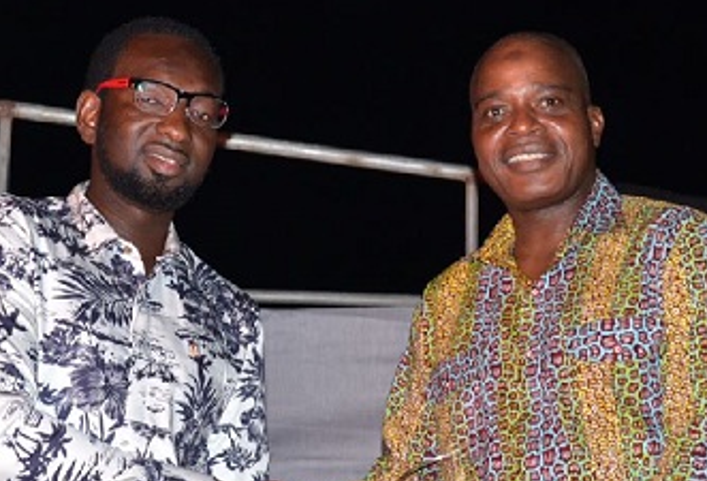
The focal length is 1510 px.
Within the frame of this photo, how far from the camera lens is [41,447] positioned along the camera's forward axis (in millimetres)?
2653

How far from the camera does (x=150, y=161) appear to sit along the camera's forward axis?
3.09 m

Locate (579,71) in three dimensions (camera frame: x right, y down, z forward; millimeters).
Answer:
(458, -341, 3080)

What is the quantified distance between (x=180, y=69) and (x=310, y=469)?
1.24 metres

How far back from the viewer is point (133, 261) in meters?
3.06

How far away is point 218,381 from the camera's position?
10.2 ft

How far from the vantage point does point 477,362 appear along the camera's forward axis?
2931 millimetres

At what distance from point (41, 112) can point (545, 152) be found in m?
1.38

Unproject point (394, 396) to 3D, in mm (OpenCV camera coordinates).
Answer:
(89, 340, 3276)

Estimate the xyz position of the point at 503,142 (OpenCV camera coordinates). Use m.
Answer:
(0.30, -0.19, 3.01)

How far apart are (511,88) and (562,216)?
0.91ft

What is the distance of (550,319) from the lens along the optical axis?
9.38ft

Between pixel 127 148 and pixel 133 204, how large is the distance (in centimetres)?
12

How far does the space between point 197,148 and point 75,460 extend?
0.76 meters

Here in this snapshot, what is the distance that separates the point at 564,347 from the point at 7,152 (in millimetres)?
1632

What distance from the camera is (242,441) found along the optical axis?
3131mm

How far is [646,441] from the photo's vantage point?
271 cm

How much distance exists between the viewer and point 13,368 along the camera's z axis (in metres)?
2.73
